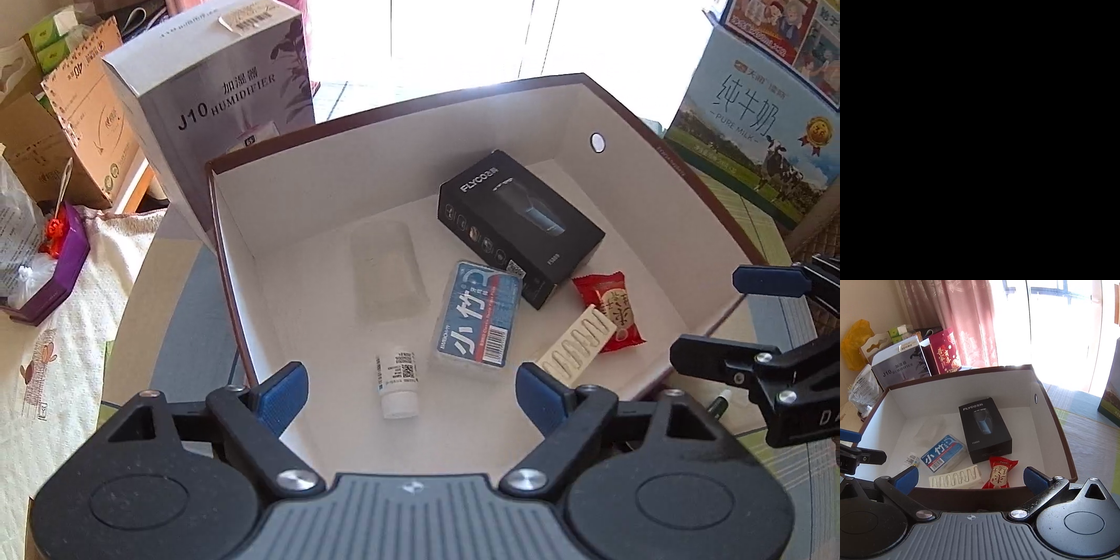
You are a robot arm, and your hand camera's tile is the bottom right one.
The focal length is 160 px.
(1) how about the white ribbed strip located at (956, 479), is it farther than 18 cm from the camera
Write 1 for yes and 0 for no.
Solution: 1
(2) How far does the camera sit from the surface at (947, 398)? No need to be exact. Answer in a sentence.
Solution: The estimated depth of the surface at (947, 398) from the camera is 37 cm.
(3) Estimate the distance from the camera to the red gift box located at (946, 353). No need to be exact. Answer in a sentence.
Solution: Seen from the camera, the red gift box located at (946, 353) lies at a depth of 48 cm.
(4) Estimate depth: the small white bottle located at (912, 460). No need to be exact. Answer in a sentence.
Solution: Seen from the camera, the small white bottle located at (912, 460) lies at a depth of 30 cm.
